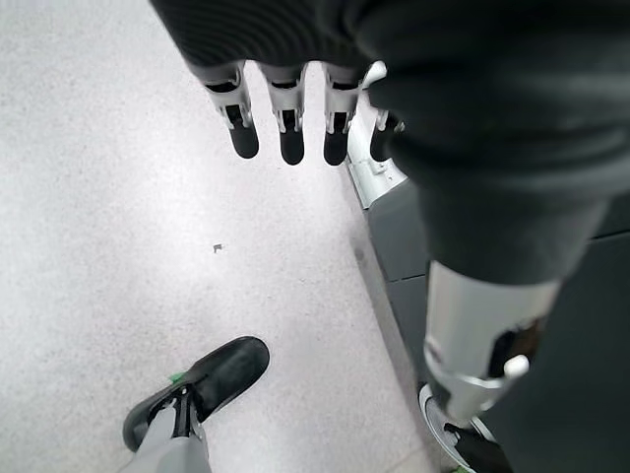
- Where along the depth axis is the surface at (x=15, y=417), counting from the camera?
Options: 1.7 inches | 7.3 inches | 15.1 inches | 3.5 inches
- 15.1 inches
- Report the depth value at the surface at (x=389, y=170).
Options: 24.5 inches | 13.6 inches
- 24.5 inches
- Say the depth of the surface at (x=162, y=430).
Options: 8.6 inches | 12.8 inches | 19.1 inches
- 12.8 inches
